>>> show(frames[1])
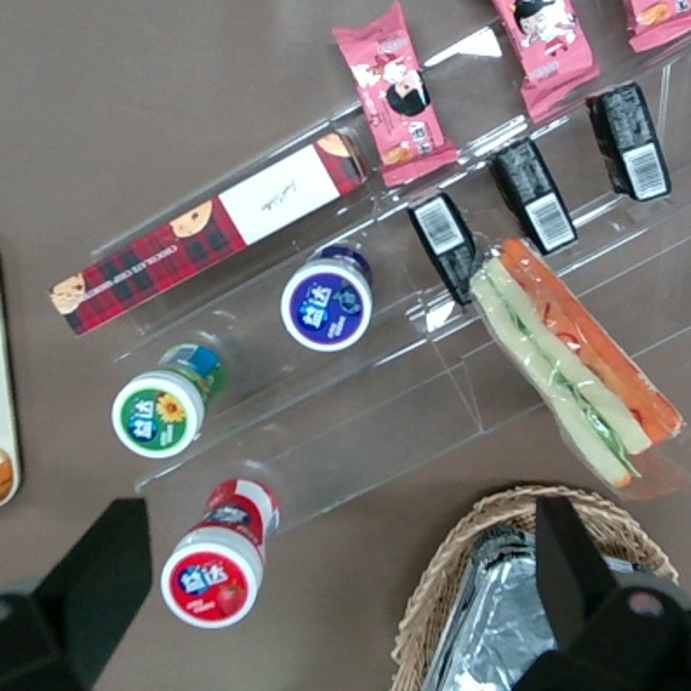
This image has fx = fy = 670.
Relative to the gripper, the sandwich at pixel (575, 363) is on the right.
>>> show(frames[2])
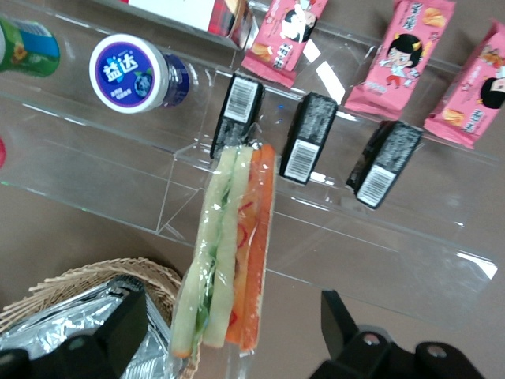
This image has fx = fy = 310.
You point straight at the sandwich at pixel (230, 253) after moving 0.3 inches left and 0.3 inches up.
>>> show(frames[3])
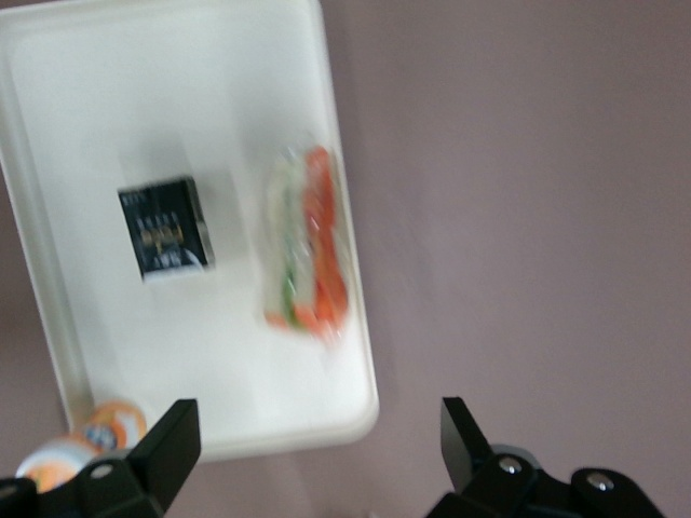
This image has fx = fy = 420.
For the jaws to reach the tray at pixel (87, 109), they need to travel 7.9 inches left, 5.9 inches up and 7.6 inches forward.
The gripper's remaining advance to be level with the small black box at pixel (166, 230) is 6.5 inches.
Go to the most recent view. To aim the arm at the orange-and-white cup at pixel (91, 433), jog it 7.5 inches left and 4.0 inches down.
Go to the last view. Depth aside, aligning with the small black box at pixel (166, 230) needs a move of 5.1 inches left and 2.2 inches up.
